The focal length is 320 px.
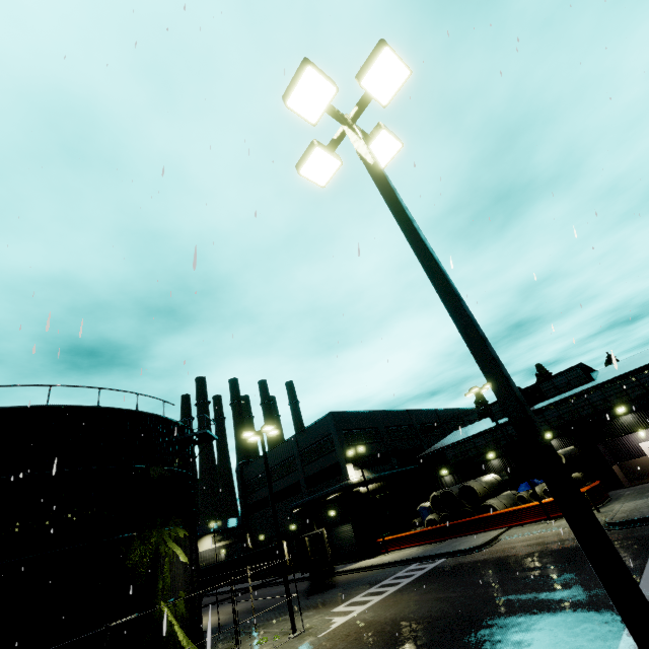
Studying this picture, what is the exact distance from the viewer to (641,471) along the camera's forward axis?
2727 cm

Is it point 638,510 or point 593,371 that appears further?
point 593,371

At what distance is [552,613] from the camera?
33.4 feet

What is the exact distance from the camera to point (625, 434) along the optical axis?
1045 inches

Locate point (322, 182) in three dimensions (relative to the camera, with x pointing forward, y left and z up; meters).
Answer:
(6.64, 0.03, 2.91)

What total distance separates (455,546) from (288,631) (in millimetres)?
13589

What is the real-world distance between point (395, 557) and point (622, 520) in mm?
17069

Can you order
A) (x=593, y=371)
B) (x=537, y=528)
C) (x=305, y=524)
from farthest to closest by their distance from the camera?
1. (x=305, y=524)
2. (x=593, y=371)
3. (x=537, y=528)

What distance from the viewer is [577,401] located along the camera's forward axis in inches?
1169

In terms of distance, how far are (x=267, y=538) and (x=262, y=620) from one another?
2716 centimetres

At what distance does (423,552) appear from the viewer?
84.1 ft

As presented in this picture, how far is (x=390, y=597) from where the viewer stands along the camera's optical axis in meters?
17.3

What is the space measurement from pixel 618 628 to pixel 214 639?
71.6ft

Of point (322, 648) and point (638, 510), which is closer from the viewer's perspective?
point (322, 648)

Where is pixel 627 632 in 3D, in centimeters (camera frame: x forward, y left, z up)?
(803, -749, -762)

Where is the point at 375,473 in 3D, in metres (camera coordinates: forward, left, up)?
(38.78, -6.12, -17.75)

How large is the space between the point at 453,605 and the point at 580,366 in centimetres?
2850

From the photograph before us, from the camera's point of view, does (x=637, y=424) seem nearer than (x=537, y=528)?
No

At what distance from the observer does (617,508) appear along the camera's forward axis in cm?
1944

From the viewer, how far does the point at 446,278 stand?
3.88 metres

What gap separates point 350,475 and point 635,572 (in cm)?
2733

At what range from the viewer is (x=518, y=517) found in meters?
24.1

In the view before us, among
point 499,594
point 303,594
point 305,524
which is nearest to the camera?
point 499,594
